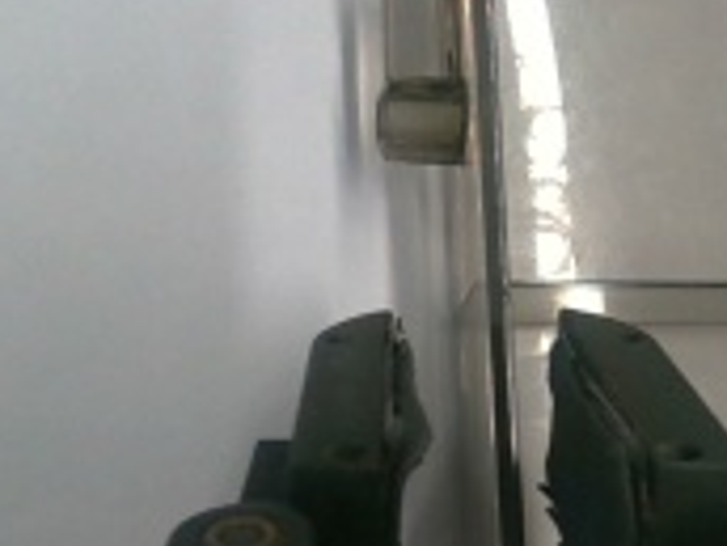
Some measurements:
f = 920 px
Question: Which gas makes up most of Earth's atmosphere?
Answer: Nitrogen

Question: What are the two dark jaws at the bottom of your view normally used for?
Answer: Gripping and holding objects

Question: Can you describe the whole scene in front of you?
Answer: A large, smooth, pale surface fills the left side, and glossy light tiles with bright reflections are on the right. A narrow dark edge runs up between them, with a small boxy, yellowish-grey piece beside it near the top. Two dark gripper fingers reach in from the bottom.

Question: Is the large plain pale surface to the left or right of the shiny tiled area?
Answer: Left

Question: Let me know the depth of the surface at <686, 103>. Round it. Use a full sentence.
Answer: The range from the camera to the surface at <686, 103> is 14 cm.

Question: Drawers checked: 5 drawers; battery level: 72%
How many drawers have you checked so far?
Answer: 5 drawers

Question: How far into the scene is the point near <424, 35>, counting from the camera? Round it. Use a full sentence.
Answer: The camera sees the point near <424, 35> at a depth of 14 cm.

